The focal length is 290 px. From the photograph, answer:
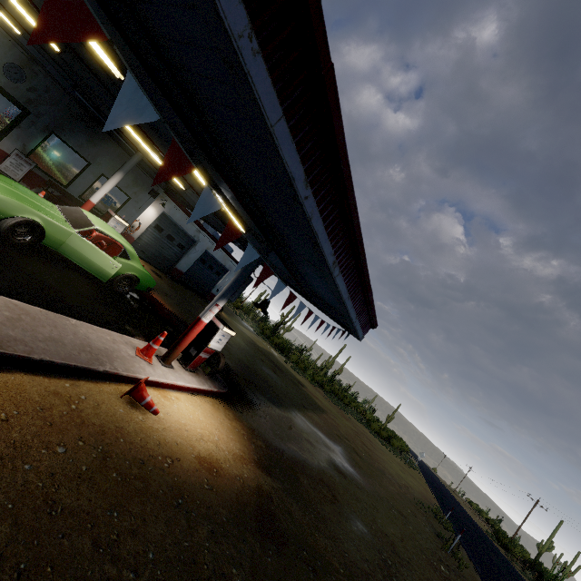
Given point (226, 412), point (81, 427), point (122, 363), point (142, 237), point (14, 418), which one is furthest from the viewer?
point (142, 237)

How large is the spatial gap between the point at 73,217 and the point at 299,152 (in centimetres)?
814

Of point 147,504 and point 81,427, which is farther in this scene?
point 81,427

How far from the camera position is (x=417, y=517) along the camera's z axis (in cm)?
1359

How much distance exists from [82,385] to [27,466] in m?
1.77

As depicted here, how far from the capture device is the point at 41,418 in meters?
3.47

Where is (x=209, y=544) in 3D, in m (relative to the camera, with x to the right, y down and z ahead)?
(-1.00, 3.13, 3.58)

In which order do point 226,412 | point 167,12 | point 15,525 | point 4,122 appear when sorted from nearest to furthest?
point 15,525 → point 167,12 → point 226,412 → point 4,122

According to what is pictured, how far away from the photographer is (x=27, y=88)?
34.7 ft

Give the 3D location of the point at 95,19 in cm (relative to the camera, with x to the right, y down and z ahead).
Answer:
(-114, -159, 170)

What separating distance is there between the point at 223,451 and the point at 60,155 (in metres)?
13.8

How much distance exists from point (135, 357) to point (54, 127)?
1142 cm

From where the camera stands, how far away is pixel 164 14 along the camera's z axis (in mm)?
2857

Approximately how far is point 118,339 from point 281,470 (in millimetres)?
4888

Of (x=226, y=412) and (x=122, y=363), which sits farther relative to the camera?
(x=226, y=412)

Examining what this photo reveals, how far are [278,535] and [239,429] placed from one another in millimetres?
2863

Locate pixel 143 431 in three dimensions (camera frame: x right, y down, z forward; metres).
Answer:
(-2.31, 2.22, 4.58)

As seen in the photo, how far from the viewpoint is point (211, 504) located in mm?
4254

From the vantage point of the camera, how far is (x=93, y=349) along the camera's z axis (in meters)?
5.22

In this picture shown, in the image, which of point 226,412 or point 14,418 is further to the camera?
point 226,412

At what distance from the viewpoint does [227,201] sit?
775 cm

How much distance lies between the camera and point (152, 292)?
1302 cm

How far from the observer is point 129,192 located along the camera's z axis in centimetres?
1490
